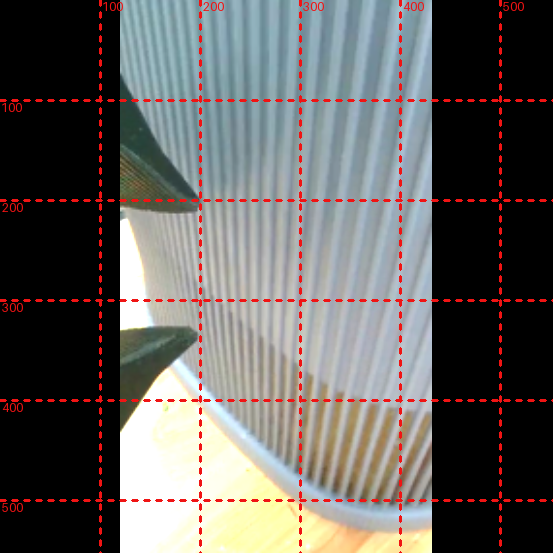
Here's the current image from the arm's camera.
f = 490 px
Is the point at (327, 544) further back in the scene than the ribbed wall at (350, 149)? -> yes
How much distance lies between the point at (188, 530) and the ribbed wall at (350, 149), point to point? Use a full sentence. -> The distance separating the point at (188, 530) and the ribbed wall at (350, 149) is roughly 197 millimeters.
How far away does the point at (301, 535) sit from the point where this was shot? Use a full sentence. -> The point at (301, 535) has a depth from the camera of 227 millimeters.
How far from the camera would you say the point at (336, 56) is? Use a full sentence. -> The distance from the camera to the point at (336, 56) is 106 millimeters.
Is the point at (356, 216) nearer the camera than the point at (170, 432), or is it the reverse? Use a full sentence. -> Of the point at (356, 216) and the point at (170, 432), the lower depth value goes to the point at (356, 216).
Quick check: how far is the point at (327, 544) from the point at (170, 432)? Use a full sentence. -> Measured in 3D, the distance from the point at (327, 544) to the point at (170, 432) is 97 millimeters.
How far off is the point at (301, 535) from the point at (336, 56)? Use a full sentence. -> The point at (336, 56) and the point at (301, 535) are 207 millimeters apart.
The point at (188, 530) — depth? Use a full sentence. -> Relative to the camera, the point at (188, 530) sits at a depth of 228 millimeters.
